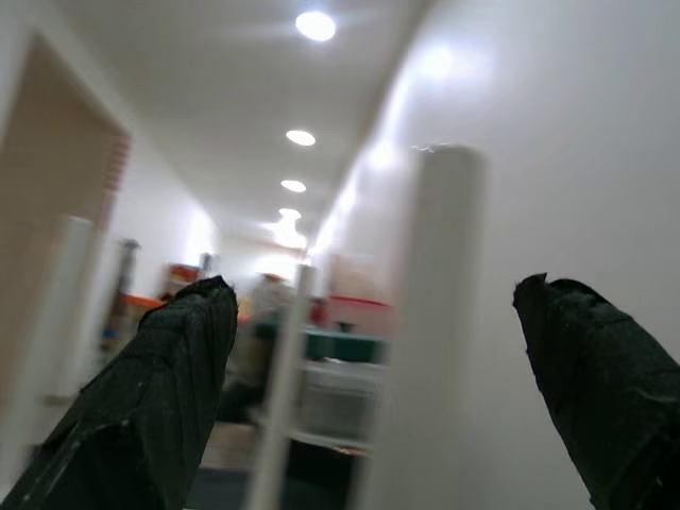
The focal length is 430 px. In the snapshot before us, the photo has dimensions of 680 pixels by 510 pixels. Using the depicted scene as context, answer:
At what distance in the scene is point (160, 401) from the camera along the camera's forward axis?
0.212 ft

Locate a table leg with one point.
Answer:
(426, 340)

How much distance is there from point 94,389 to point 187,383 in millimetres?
15

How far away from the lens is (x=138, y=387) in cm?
6.3

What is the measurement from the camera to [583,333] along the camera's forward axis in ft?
0.25

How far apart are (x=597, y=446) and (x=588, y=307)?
2.5 centimetres

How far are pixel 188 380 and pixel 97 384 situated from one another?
0.01 m

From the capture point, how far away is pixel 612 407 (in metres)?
0.07

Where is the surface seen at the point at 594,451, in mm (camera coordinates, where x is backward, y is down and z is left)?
(-72, 33, -43)

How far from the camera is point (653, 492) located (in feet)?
0.20

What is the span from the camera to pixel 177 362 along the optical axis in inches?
2.76

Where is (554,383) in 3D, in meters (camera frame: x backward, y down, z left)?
(-0.084, 0.026, -0.042)

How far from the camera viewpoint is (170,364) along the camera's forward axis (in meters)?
0.07

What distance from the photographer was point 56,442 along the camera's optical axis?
2.27 inches
